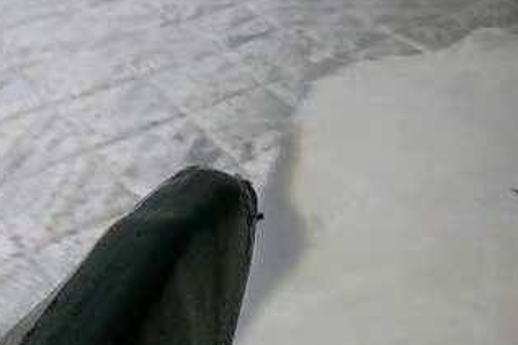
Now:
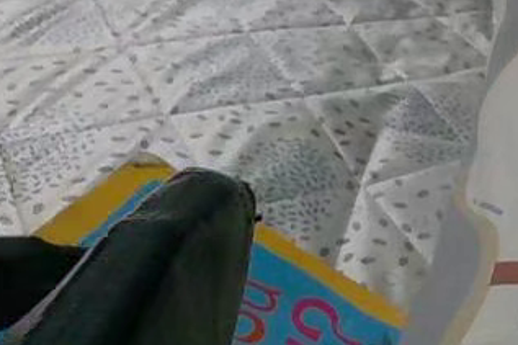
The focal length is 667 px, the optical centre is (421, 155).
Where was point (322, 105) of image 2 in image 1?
hidden
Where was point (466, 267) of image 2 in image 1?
out of view
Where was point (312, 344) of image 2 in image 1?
out of view
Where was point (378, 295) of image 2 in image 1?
out of view
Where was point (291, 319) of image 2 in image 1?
out of view
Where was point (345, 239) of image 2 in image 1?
out of view
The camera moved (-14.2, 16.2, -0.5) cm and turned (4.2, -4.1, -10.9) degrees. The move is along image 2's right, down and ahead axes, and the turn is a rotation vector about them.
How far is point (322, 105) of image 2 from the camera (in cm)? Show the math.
Match in image 1: hidden, so can't triangulate
Depth by eye ≈ 49.2 cm
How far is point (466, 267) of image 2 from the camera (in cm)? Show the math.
Match in image 1: out of view, so can't triangulate
Depth by eye ≈ 24.5 cm
